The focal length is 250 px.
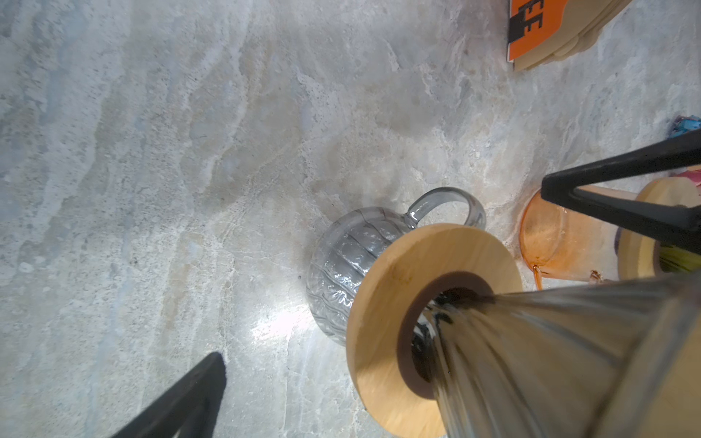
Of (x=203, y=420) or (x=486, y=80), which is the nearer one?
(x=203, y=420)

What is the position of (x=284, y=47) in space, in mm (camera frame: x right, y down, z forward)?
(-43, -120, 178)

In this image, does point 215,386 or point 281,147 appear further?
point 281,147

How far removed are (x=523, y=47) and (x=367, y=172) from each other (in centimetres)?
19.3

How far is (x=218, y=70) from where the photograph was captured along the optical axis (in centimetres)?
16.6

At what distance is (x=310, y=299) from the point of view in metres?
0.198

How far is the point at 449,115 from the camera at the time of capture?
0.233 meters

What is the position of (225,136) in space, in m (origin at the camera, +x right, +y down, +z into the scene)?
(-0.084, -0.058, 0.172)

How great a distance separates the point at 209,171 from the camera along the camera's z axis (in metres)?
0.171

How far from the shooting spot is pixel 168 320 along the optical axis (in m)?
0.173

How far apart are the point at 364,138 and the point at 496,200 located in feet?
0.541

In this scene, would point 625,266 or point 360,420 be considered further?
point 360,420

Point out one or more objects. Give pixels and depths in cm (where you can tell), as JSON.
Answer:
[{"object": "desk", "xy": [152, 152], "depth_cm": 15.9}, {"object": "glass jug", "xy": [341, 261]}]

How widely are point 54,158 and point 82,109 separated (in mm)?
31

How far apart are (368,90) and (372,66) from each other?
0.059 feet

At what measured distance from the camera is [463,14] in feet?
0.738

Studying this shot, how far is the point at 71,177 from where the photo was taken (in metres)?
0.147

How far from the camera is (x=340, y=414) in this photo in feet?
0.752
